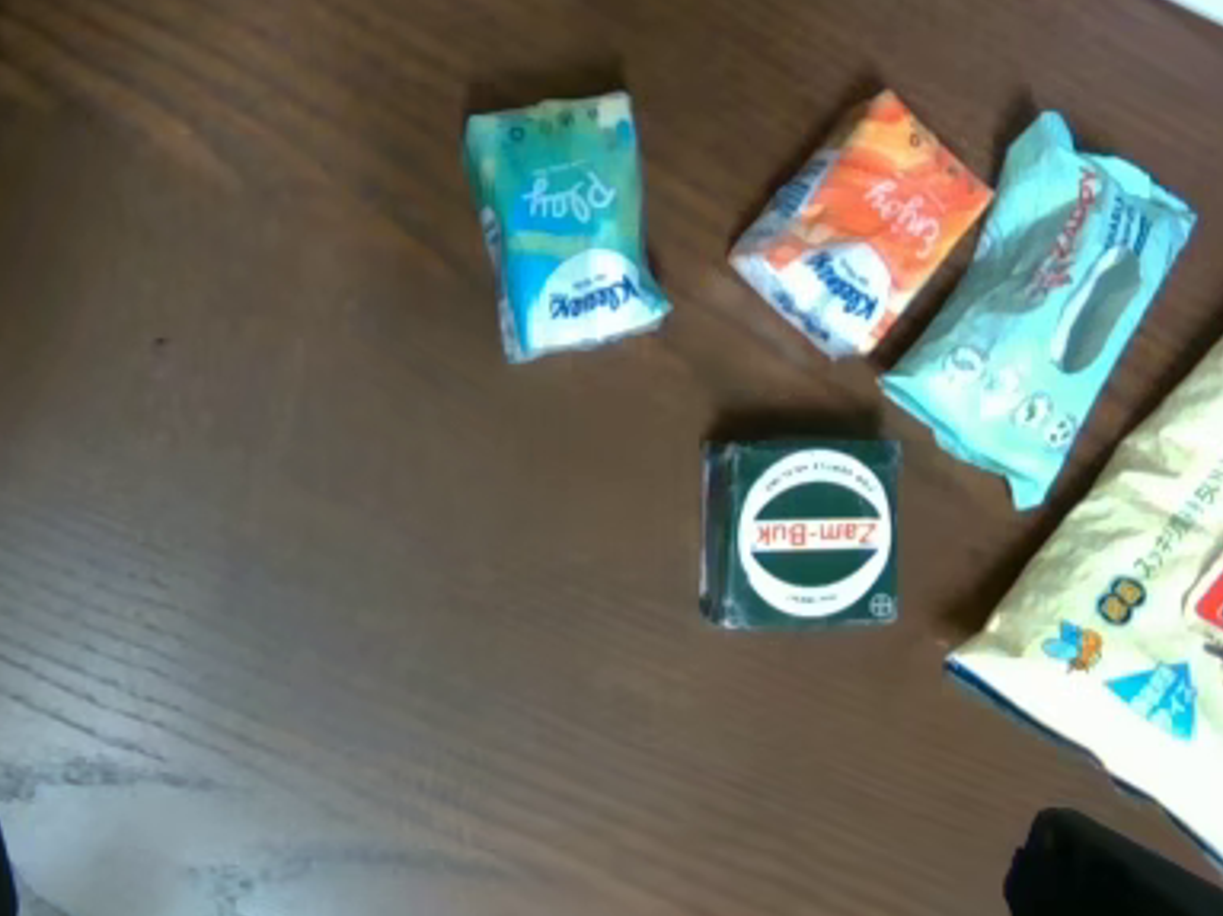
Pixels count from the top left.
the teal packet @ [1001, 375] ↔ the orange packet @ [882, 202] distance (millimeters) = 69
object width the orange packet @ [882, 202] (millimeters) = 73
